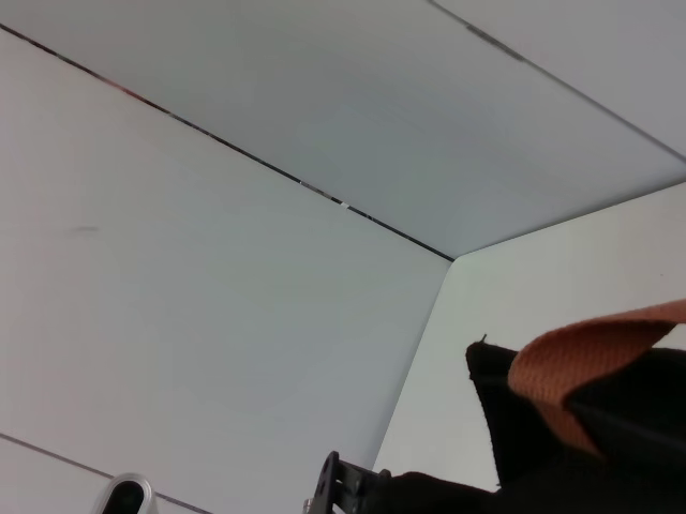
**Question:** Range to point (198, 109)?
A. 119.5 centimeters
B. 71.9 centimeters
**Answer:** B

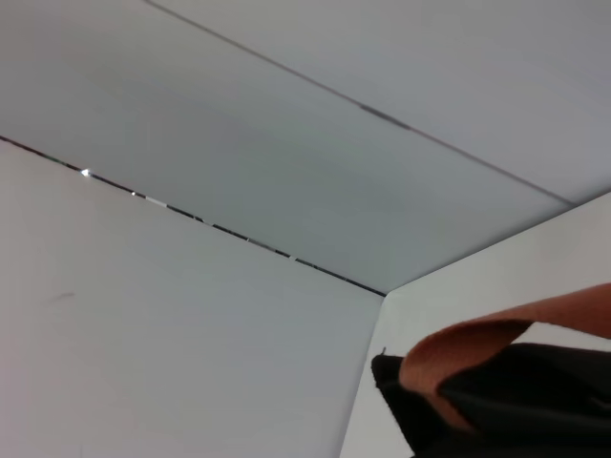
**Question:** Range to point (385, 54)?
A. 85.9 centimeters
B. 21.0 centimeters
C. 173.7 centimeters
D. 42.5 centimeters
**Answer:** D

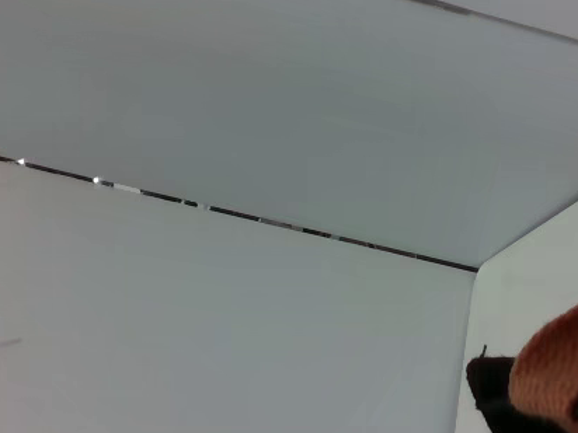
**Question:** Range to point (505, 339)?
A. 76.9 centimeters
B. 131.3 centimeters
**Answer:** A

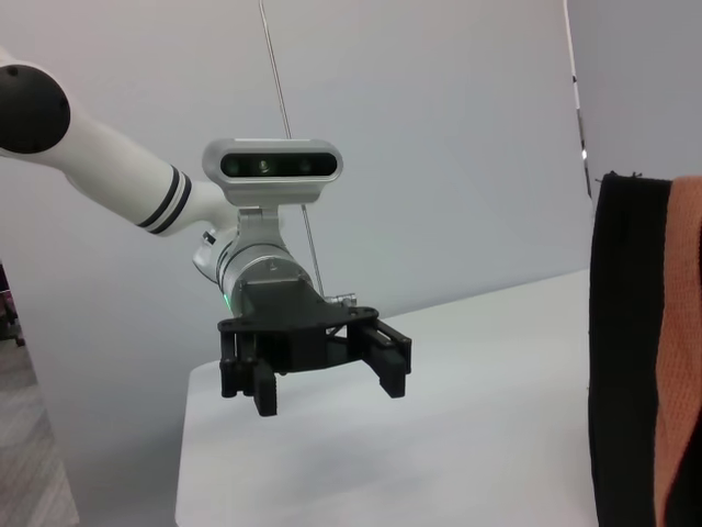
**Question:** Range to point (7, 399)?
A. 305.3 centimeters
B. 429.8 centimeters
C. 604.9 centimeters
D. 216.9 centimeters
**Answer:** A

